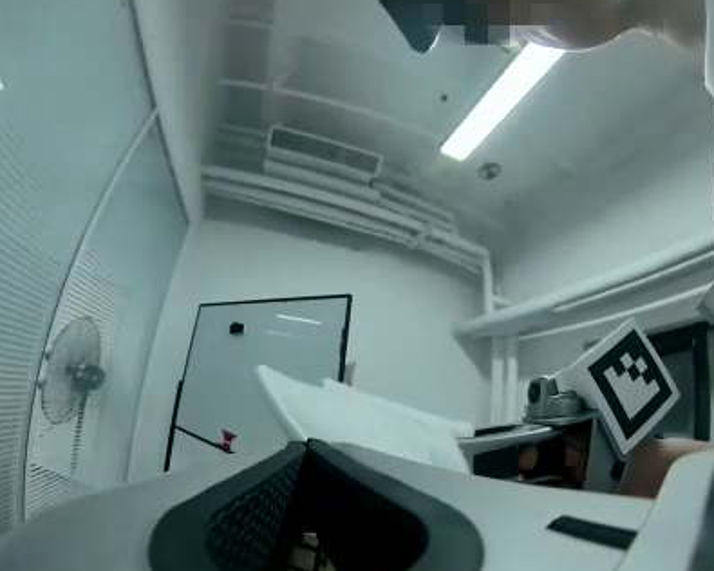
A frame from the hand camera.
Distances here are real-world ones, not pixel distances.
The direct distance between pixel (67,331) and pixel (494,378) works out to 3.05m.
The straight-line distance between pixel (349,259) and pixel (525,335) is 1.85m.
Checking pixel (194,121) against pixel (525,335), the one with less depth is pixel (194,121).
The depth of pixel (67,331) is 0.61m.
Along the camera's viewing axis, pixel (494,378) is 2.44m out.
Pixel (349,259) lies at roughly 2.57m from the camera.
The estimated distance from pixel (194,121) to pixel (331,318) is 1.52m.
